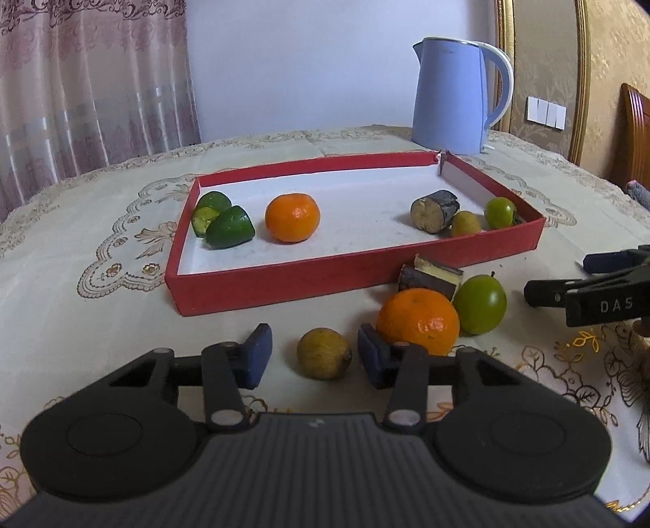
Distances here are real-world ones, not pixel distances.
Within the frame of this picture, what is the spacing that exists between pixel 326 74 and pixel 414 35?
1.240 feet

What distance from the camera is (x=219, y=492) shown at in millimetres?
38

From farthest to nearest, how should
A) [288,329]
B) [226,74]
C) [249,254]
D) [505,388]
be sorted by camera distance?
[226,74] > [249,254] > [288,329] > [505,388]

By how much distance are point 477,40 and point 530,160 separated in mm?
634

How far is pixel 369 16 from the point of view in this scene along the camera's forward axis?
83.7cm

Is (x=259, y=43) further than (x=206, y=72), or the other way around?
(x=206, y=72)

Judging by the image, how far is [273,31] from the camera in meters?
0.930

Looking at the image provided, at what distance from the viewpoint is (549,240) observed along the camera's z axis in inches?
9.89

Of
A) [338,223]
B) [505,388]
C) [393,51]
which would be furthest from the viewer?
[393,51]

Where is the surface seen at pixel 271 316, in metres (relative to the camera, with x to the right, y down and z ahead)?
(-0.028, 0.037, 0.185)

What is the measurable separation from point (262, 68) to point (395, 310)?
1213 millimetres

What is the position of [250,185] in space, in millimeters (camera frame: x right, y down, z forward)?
(-75, -80, 328)

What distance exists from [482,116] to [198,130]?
1185mm

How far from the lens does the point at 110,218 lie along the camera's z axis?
321mm

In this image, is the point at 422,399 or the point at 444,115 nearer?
the point at 422,399

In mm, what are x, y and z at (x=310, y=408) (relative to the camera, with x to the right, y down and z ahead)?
(-3, 72, 131)

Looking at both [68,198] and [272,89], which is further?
[272,89]

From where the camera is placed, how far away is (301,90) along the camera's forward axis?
3.500 feet

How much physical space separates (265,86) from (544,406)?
1.284 metres

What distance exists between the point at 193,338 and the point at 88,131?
0.958 metres

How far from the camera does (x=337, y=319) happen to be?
18.1 cm

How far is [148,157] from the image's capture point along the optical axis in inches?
21.92

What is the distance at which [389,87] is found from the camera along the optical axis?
39.27 inches
